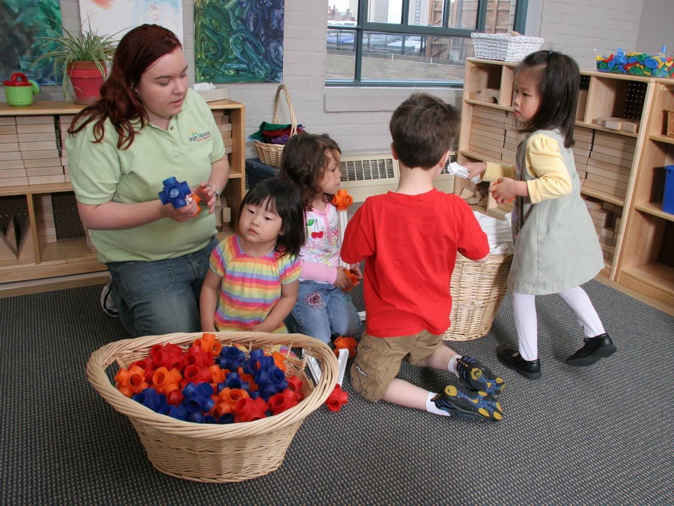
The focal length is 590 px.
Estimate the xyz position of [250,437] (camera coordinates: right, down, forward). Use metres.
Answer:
(-0.20, 0.43, 1.39)

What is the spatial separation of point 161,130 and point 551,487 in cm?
157

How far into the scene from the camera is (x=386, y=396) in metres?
1.89

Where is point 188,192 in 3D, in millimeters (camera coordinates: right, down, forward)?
(-418, -171, 1672)

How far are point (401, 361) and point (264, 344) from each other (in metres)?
0.58

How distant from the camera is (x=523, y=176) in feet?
6.56

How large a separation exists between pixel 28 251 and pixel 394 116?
191 centimetres

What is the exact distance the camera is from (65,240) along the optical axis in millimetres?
2963

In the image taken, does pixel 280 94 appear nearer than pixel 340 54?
Yes

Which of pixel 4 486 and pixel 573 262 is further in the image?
pixel 573 262

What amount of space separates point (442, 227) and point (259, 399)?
70 centimetres

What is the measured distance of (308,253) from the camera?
2.23m

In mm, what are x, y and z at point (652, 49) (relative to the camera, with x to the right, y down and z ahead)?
(2350, -1514, 4426)

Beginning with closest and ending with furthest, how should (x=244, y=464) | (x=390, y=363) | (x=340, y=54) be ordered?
(x=244, y=464) < (x=390, y=363) < (x=340, y=54)

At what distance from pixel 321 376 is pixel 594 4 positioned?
393cm

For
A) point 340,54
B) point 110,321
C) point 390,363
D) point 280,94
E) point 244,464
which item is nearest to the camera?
point 244,464

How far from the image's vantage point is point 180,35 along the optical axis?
3.06 m

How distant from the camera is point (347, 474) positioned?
5.29 feet

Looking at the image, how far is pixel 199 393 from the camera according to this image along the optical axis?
1.47 metres

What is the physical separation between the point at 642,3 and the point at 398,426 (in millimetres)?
4126

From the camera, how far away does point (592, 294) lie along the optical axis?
2807mm

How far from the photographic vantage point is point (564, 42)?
4254mm

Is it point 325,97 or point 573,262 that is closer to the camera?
point 573,262
